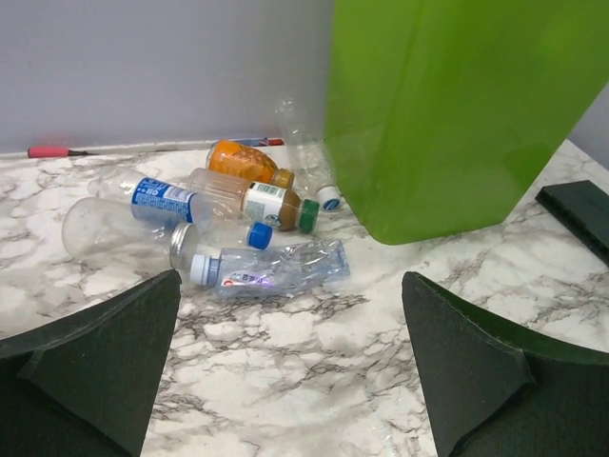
Is the spot at pixel (106, 154) or is the spot at pixel (546, 64) the farther one from the camera?
The spot at pixel (106, 154)
Is the spot at pixel (22, 130) nearer to the camera than the spot at pixel (394, 37), or the other way round?
The spot at pixel (394, 37)
Work out which of the spot at pixel (415, 314) and the spot at pixel (472, 127) is closer to the camera.
The spot at pixel (415, 314)
How far does the spot at pixel (455, 155) lie from the point of view of this shot? Round it.
Approx. 0.40 meters
Now find how far the spot at pixel (546, 64) is from the spot at pixel (472, 127). Round it.
Approx. 0.08 meters
How far off is the spot at pixel (106, 154) from the spot at pixel (455, 155)? Round it.
Approx. 0.51 meters
